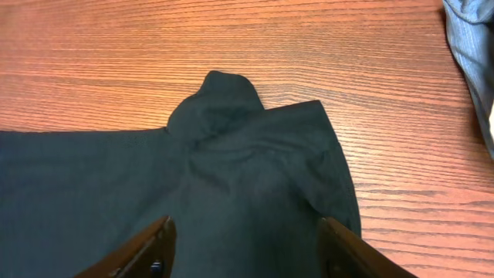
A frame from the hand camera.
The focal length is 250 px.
Are the gripper fingertips closer than 360 mm to the black garment at (239, 171)? Return a boolean. -> true
